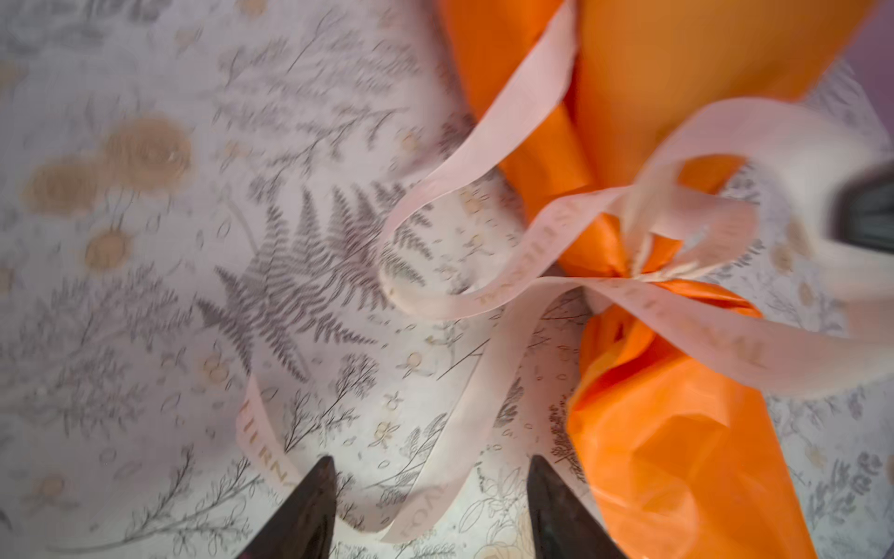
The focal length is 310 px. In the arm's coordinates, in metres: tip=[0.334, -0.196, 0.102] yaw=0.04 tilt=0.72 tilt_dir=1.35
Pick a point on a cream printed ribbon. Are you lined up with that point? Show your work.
Cream printed ribbon: pixel (755, 364)
Going straight down, the gripper lands at: (394, 423)
Gap right in the picture ≈ 0.128 m
Gap up in the picture ≈ 0.030 m
Picture right, in the arm's axes = (cos(yaw), sin(yaw)) = (cos(0.04), sin(0.04)) = (0.999, 0.040)
Picture up, in the arm's axes = (-sin(yaw), cos(yaw)) = (-0.040, 0.999)
Move = gap right × picture right + gap up × picture up = 0.128 × (0.999, 0.040) + 0.030 × (-0.040, 0.999) = (0.127, 0.035) m
Goal = tip + move = (0.334, -0.196) + (0.127, 0.035) = (0.461, -0.161) m
Length of the move = √(0.127² + 0.035²) = 0.132 m
Lined up (within 0.02 m)? 0.132 ≥ 0.02, so no
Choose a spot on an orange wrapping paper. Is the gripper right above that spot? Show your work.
Orange wrapping paper: pixel (672, 433)
Going straight down, the gripper lands at: (394, 423)
Gap right in the picture ≈ 0.121 m
Gap up in the picture ≈ 0.001 m
Picture right, in the arm's axes = (cos(yaw), sin(yaw)) = (cos(0.04), sin(0.04)) = (0.999, 0.040)
Picture up, in the arm's axes = (-sin(yaw), cos(yaw)) = (-0.040, 0.999)
Move = gap right × picture right + gap up × picture up = 0.121 × (0.999, 0.040) + 0.001 × (-0.040, 0.999) = (0.121, 0.006) m
Goal = tip + move = (0.334, -0.196) + (0.121, 0.006) = (0.455, -0.190) m
Length of the move = √(0.121² + 0.006²) = 0.121 m
Lined up (within 0.02 m)? 0.121 ≥ 0.02, so no
